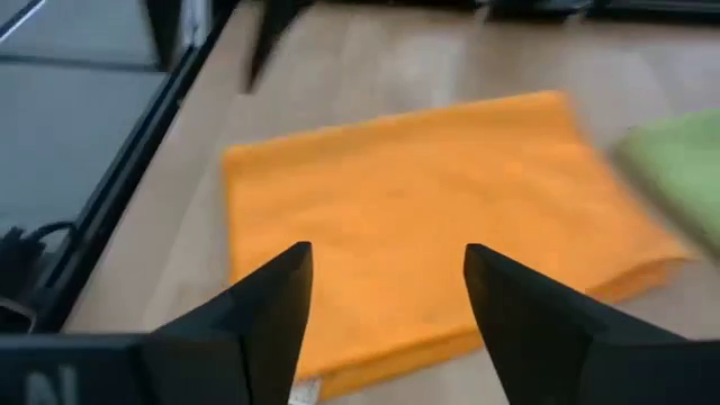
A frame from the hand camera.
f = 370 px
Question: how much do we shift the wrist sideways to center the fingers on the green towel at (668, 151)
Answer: The left/right displacement of the green towel at (668, 151) relative to the tool tip is 24cm right.

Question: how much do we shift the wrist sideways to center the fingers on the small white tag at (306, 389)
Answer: The left/right displacement of the small white tag at (306, 389) relative to the tool tip is 4cm left.

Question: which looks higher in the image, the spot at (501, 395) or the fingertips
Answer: In the image, the fingertips appear higher than the spot at (501, 395).

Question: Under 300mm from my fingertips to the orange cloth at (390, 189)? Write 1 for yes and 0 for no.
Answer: 1

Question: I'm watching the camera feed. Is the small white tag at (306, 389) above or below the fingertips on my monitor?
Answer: In the camera image, the small white tag at (306, 389) is below the fingertips.

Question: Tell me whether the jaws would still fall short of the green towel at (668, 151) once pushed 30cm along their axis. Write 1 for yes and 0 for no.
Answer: 0

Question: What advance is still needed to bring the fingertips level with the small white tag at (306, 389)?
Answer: The approach-axis offset between the TCP and the small white tag at (306, 389) is 6cm.

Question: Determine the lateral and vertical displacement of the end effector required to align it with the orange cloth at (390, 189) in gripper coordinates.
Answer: The alignment correction needed for the orange cloth at (390, 189) in gripper coordinates is 1cm right and 4cm down.

